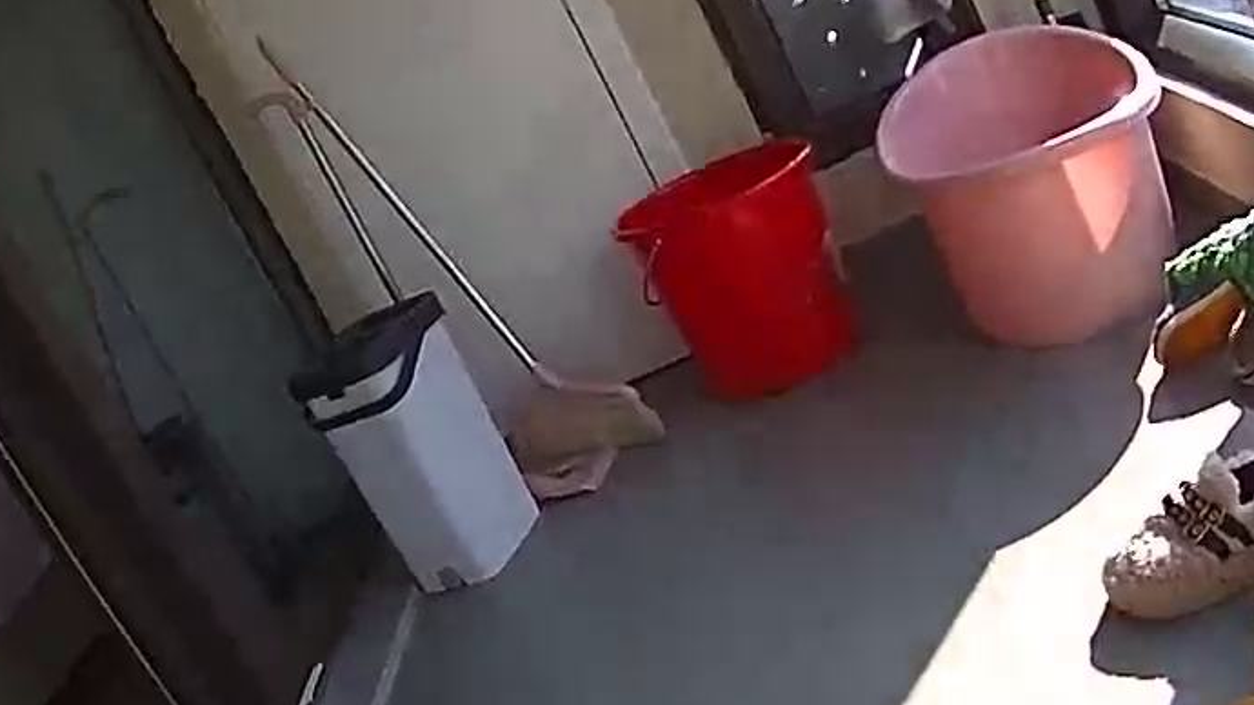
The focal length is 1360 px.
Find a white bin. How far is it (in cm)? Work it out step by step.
Pixel: (391, 395)
Edges: (354, 324), (482, 580)
Size in the image = √((482 − 354)² + (580 − 324)²) = 286 px
Physical size ≈ 41.6 cm
Depth = focal length × physical size / size in the image = 1360 × 41.6 / 286 = 197.8 cm
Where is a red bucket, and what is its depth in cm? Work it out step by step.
Pixel: (735, 238)
Edges: (671, 314), (829, 235)
Size in the image = √((829 − 671)² + (314 − 235)²) = 177 px
Physical size ≈ 27.3 cm
Depth = focal length × physical size / size in the image = 1360 × 27.3 / 177 = 209.8 cm
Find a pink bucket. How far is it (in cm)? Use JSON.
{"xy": [1089, 173], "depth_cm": 166.4}
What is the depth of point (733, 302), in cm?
205.0
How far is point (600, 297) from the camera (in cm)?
234.3
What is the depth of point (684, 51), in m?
2.269
